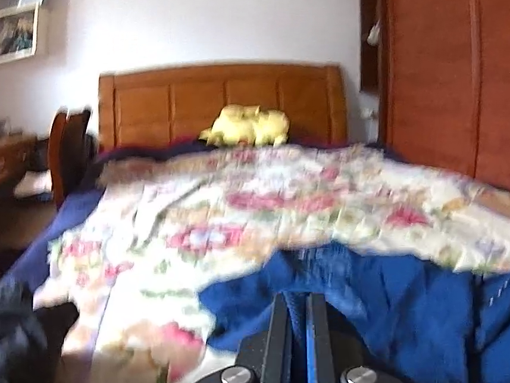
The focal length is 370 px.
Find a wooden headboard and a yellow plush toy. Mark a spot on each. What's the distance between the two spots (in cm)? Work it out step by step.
Wooden headboard: at (155, 106), depth ≈ 182.7 cm
Yellow plush toy: at (251, 125), depth ≈ 182.0 cm
Gap across the image ≈ 55.3 cm
Depth gap = 182.7 - 182.0 = 0.7 cm
Distance = sqrt(gap across the image^2 + depth gap^2) = sqrt(55.3^2 + 0.7^2) = 55.3 cm
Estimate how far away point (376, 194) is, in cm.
119.9
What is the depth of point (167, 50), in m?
1.84
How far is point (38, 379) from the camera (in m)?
0.27
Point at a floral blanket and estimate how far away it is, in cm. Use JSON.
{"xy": [172, 227], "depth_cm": 91.7}
